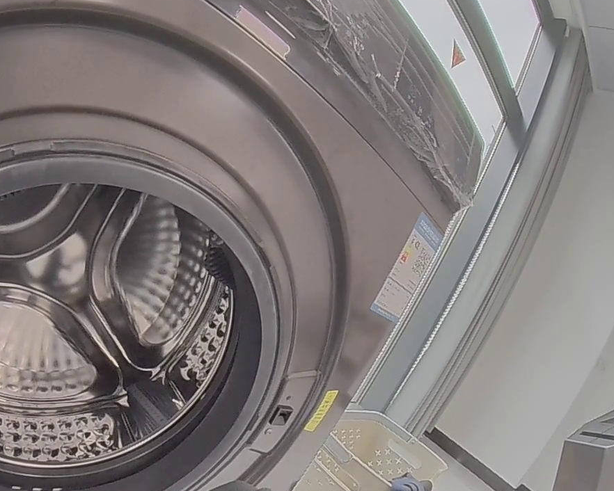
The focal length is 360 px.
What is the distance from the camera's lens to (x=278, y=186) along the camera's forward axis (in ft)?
0.859

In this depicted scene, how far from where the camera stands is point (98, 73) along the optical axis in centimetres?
16.9

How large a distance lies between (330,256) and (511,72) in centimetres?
230.1

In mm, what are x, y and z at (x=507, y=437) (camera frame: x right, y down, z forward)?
(1263, 1081, 1864)

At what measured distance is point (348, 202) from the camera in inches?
11.75

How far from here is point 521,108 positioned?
6.718ft

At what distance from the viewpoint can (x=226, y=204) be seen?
9.24 inches

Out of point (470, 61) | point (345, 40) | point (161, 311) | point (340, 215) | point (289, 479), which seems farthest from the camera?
point (470, 61)

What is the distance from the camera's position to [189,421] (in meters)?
0.335

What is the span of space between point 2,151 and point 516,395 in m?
2.462

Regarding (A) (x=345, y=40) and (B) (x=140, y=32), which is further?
(A) (x=345, y=40)

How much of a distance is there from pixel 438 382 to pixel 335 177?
6.433 ft

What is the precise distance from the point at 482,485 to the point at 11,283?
8.020 ft

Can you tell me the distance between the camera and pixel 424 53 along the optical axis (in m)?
0.311

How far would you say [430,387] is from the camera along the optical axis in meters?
1.890

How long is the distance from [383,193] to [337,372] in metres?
0.183

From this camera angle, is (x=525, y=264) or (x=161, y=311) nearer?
(x=161, y=311)

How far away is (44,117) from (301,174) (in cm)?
16.9

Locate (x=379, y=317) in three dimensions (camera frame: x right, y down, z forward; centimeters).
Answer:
(7.7, 7.3, 37.6)

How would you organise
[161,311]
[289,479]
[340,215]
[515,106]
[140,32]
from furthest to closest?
[515,106] > [161,311] > [289,479] > [340,215] > [140,32]

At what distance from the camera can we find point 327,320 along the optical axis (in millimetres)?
333

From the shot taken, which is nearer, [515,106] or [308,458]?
[308,458]

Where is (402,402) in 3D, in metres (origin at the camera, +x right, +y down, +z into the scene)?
(0.570, 0.873, 1.935)
